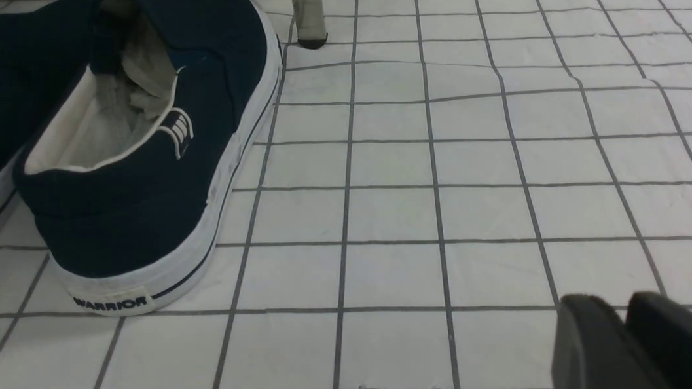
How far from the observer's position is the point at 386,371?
0.248 meters

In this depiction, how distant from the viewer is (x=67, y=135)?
0.274 m

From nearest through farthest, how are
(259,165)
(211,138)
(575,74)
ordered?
(211,138) → (259,165) → (575,74)

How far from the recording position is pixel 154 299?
10.61 inches

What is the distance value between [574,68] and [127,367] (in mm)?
335

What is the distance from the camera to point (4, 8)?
19.98 inches

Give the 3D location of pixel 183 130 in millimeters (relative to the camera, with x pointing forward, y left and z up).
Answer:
(265, 72, 28)

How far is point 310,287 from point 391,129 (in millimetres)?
128

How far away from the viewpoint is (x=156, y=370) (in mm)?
253

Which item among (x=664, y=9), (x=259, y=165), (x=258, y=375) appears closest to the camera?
(x=258, y=375)

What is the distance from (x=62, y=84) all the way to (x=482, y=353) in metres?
0.267

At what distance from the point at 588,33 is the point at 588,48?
22 mm

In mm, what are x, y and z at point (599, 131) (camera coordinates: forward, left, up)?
(356, -153, 38)

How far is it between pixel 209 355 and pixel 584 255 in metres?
0.183

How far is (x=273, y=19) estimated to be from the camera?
47.0 centimetres

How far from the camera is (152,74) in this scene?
33.9 cm

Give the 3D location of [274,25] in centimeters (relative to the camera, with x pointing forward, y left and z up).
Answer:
(46.3, 5.5, 13.1)

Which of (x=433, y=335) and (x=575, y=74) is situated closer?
(x=433, y=335)

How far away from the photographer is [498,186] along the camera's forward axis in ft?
1.068

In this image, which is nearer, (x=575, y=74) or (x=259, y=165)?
(x=259, y=165)

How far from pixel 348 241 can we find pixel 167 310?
0.302ft

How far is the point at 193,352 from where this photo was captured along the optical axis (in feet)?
0.849

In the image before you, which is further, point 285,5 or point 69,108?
point 285,5
